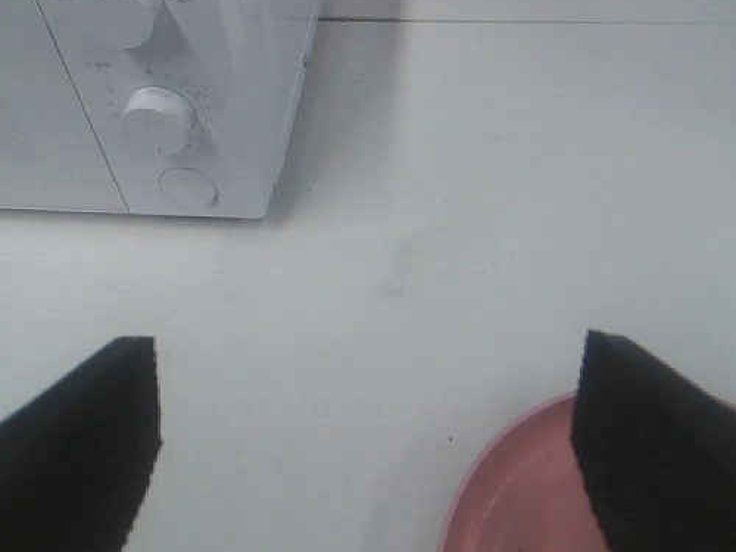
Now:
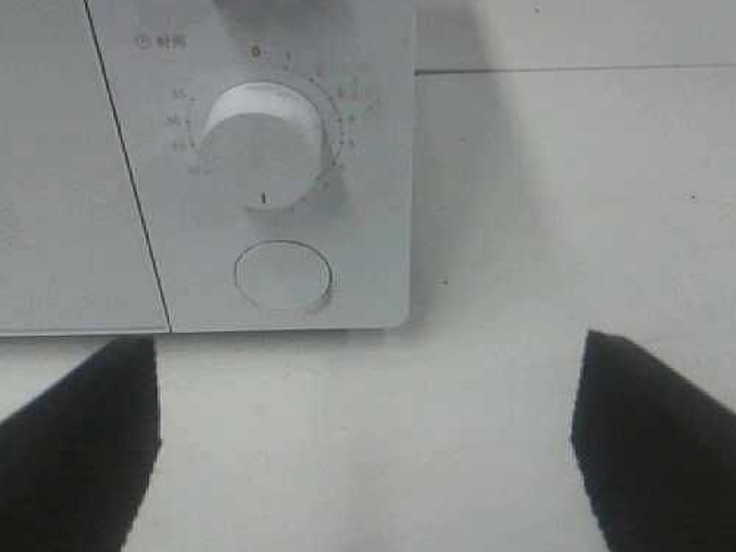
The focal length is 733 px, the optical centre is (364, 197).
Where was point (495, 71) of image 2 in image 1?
[401, 21]
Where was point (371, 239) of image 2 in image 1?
[235, 169]
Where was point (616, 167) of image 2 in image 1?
[458, 108]
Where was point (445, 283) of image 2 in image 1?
[309, 190]
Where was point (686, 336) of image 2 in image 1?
[446, 232]
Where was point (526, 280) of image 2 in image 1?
[361, 190]
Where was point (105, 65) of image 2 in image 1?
[69, 74]
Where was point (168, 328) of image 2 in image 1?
[127, 211]
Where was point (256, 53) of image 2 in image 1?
[149, 72]
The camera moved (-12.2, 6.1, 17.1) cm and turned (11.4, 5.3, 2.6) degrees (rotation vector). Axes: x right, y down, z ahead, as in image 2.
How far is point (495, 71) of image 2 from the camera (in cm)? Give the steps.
Match in image 1: (401, 21)
Lens distortion: small
Without the rotation = (401, 21) rotated by (-11.4, -5.3, -2.6) degrees = (328, 170)
Parallax in x = 328 - 495 = -167 px
Pixels from centre = 328 - 364 = -36 px
Depth = (focal length · move right - pixels from centre · move ahead) / parallax = (733 · (-12.2) - (-36) · 17.1) / (-167) = (-8942.6 - (-615.6)) / (-167) = -8327 / (-167) = 49.9 cm
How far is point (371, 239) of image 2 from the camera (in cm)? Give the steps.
Match in image 1: (235, 169)
Lens distortion: small
Without the rotation = (235, 169) rotated by (-11.4, -5.3, -2.6) degrees = (164, 325)
Parallax in x = 164 - 371 = -207 px
Pixels from centre = 164 - 364 = -200 px
Depth = (focal length · move right - pixels from centre · move ahead) / parallax = (733 · (-12.2) - (-200) · 17.1) / (-207) = (-8942.6 - (-3420)) / (-207) = -5522.6 / (-207) = 26.7 cm
